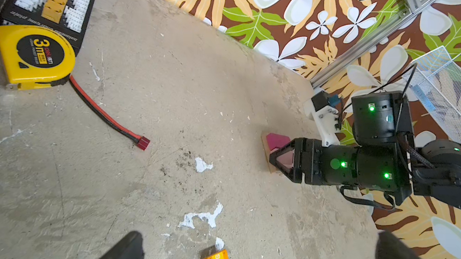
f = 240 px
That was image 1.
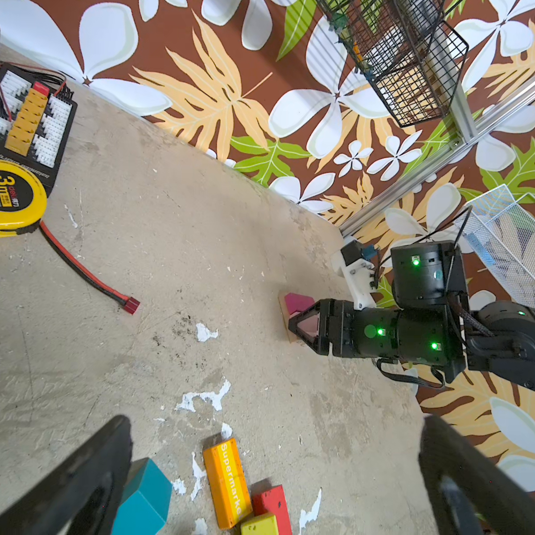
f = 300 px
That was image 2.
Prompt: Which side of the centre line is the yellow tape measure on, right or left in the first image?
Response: Left

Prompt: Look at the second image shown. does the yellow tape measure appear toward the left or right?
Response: Left

